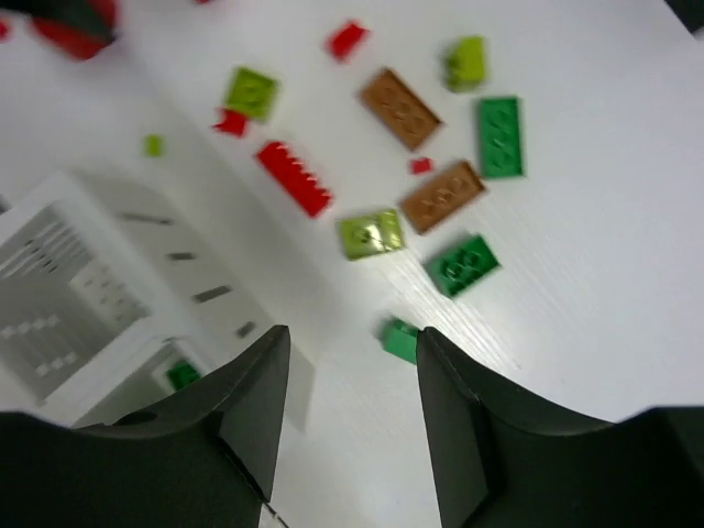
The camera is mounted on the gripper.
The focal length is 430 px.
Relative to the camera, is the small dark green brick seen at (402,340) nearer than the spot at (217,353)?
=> no
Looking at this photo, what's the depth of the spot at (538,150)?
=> 35.3 cm
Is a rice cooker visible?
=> no
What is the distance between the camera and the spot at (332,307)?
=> 35.5 cm
